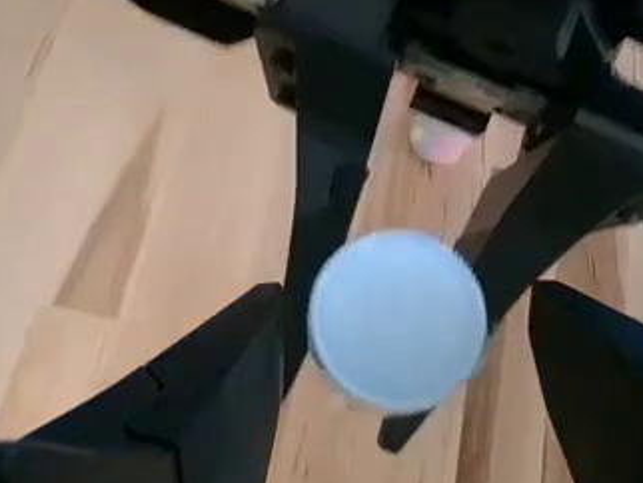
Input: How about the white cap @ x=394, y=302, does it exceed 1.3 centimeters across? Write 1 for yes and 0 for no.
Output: 1
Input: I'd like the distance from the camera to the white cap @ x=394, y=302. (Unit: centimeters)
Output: about 10 centimeters
